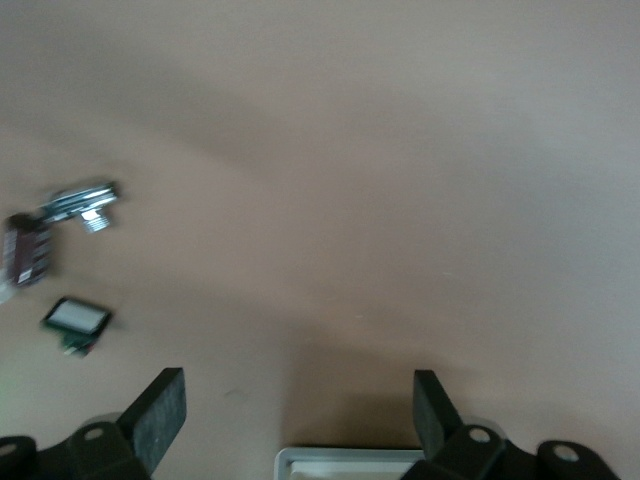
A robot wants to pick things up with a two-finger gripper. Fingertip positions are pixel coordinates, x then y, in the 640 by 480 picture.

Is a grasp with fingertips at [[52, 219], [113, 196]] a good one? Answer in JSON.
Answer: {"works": false, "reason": "finger_hits_object"}

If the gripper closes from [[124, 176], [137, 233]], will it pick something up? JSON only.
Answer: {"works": false, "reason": "slips"}

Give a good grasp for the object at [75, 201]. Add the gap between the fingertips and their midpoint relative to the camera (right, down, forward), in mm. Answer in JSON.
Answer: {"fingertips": [[76, 173], [103, 234]], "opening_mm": 56, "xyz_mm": [-196, -33, 324]}

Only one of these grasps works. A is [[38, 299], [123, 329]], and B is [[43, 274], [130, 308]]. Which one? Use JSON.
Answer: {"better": "A", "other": "misses"}

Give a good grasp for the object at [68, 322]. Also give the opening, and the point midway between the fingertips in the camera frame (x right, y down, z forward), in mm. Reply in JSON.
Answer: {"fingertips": [[39, 306], [104, 341]], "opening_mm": 69, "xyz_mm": [-251, 80, 386]}

